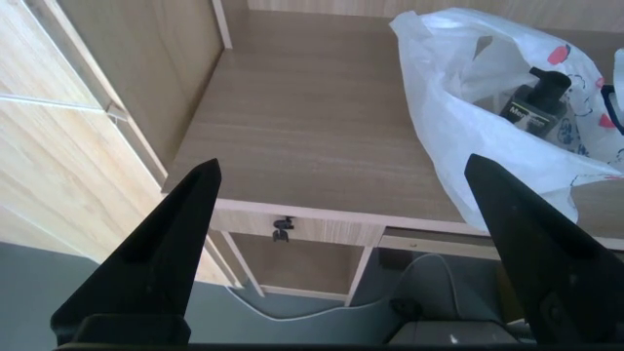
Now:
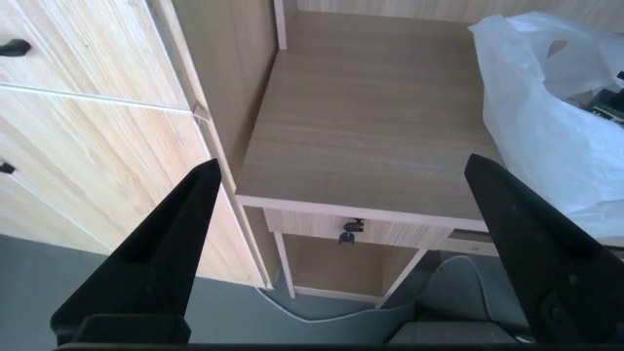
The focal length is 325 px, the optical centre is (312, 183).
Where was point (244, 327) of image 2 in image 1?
[212, 326]
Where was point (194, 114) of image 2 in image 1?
[108, 113]
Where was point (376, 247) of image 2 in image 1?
[344, 245]
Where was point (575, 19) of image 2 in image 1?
[522, 16]
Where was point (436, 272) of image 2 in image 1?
[406, 271]
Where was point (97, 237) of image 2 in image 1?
[60, 237]
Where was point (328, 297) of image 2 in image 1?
[297, 296]
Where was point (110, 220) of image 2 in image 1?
[66, 220]
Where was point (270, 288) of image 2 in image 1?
[239, 286]
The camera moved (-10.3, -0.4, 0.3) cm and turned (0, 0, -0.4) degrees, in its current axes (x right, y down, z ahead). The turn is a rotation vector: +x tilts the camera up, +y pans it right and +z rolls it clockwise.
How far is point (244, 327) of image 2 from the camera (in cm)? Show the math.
Same point in image 1: (212, 326)
Lens distortion: small
With the camera's turn undone = (212, 326) rotated by (0, 0, 0.4) degrees = (211, 325)
Parallax in x = 211 - 244 = -33 px
Pixels from centre = 211 - 312 = -101 px
Depth = (focal length * move right - pixels from centre * move ahead) / parallax = (325 * (-10.3) - (-101) * 0.3) / (-33) = (-3347.5 - (-30.3)) / (-33) = -3317.2 / (-33) = 100.5 cm
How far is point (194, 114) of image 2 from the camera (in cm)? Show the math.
Same point in image 1: (108, 113)
Lens distortion: small
With the camera's turn undone = (108, 113) rotated by (0, 0, 0.4) degrees = (108, 112)
Parallax in x = 108 - 194 = -86 px
Pixels from centre = 108 - 312 = -204 px
Depth = (focal length * move right - pixels from centre * move ahead) / parallax = (325 * (-10.3) - (-204) * 0.3) / (-86) = (-3347.5 - (-61.2)) / (-86) = -3286.3 / (-86) = 38.2 cm
